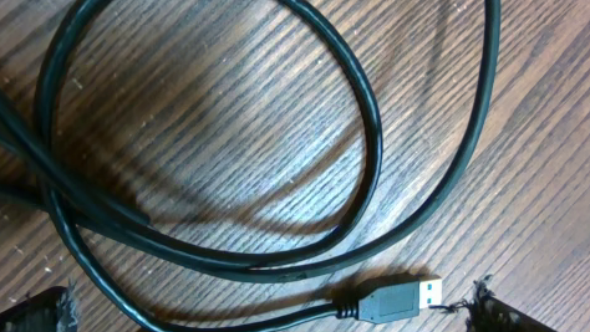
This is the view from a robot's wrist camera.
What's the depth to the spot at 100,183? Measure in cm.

11.5cm

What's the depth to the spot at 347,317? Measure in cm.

15.5cm

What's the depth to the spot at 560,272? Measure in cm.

20.9cm

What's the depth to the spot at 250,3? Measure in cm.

11.4cm

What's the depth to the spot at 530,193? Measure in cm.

18.1cm

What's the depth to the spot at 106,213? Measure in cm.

10.2cm

